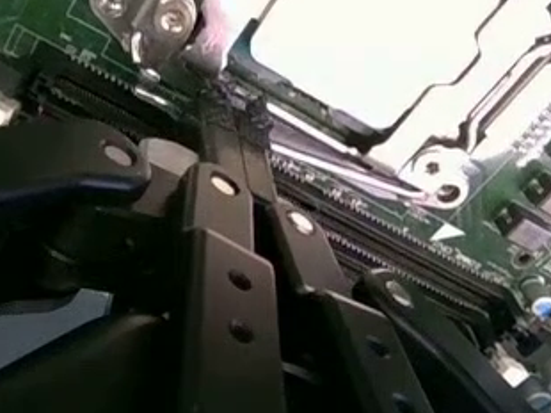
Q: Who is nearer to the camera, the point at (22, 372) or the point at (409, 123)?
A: the point at (22, 372)
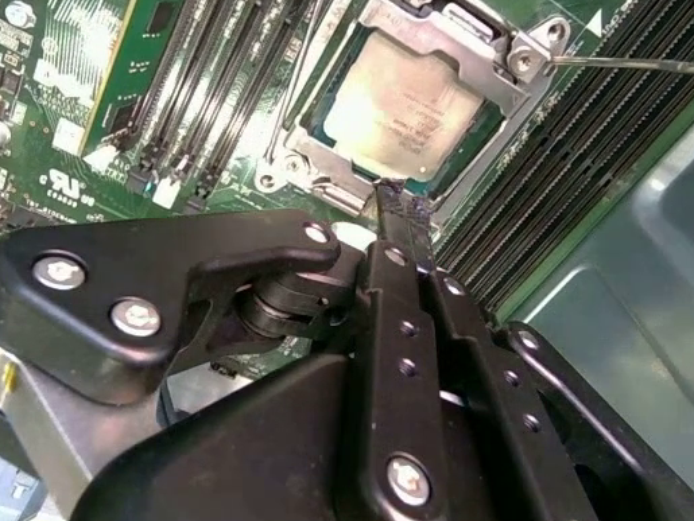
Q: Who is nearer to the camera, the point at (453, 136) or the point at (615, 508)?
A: the point at (615, 508)
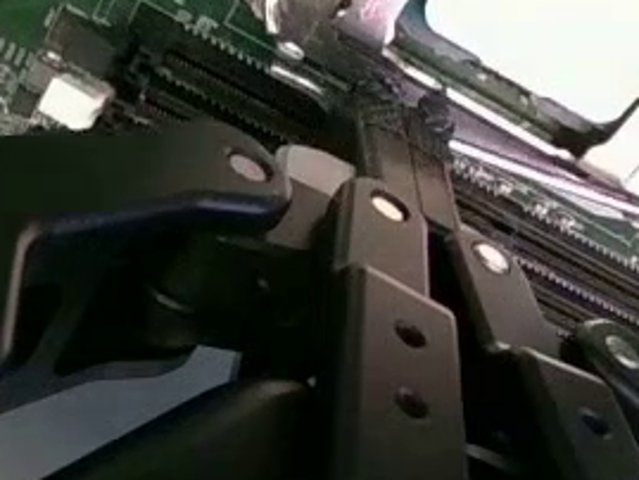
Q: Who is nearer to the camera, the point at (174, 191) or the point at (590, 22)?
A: the point at (174, 191)
